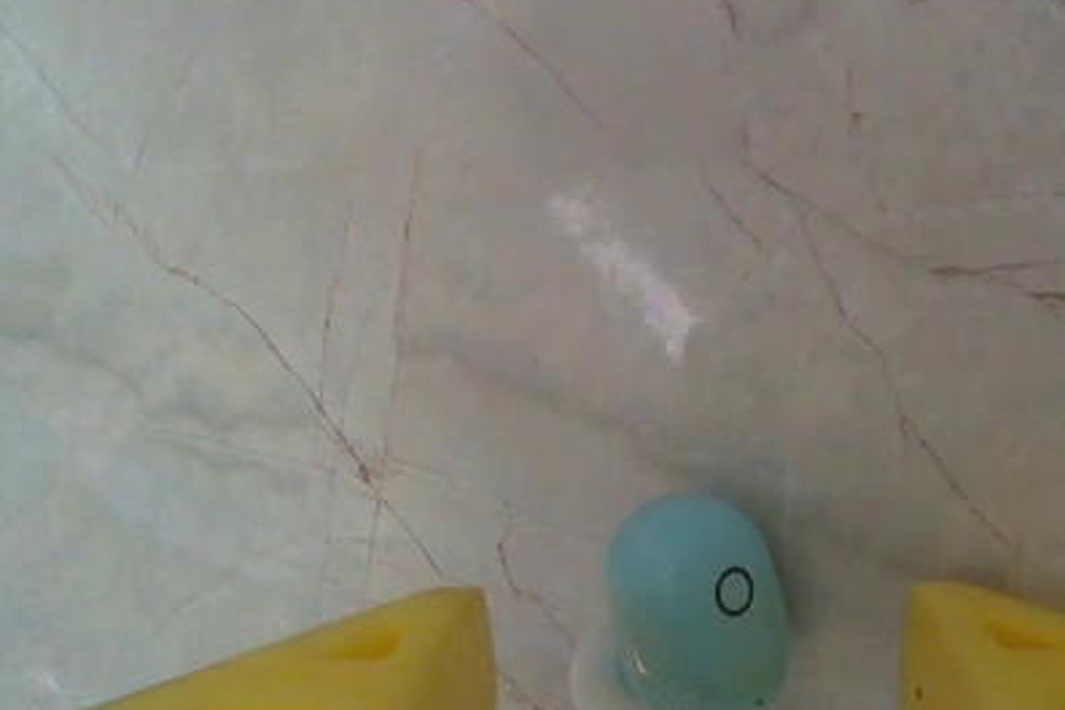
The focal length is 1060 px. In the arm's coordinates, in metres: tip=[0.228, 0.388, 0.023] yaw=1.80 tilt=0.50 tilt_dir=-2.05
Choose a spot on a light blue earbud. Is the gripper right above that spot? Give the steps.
Light blue earbud: at (695, 633)
Spot straight below the gripper: (693, 644)
Gap right in the image ≈ 0.000 m
Gap up in the image ≈ 0.002 m
Image right, in the arm's axes = (cos(yaw), sin(yaw)) = (cos(1.80), sin(1.80)) = (-0.227, 0.974)
Image up, in the arm's axes = (-sin(yaw), cos(yaw)) = (-0.974, -0.227)
Move = gap right · image right + gap up · image up = 0.000 · (-0.227, 0.974) + 0.002 · (-0.974, -0.227) = (-0.002, 0.000) m
New position = tip + move = (0.228, 0.388) + (-0.002, 0.000) = (0.226, 0.388) m
Length of the move = √((-0.002)² + 0.000²) = 0.002 m
Lined up (within 0.02 m)? 0.002 < 0.02, so yes
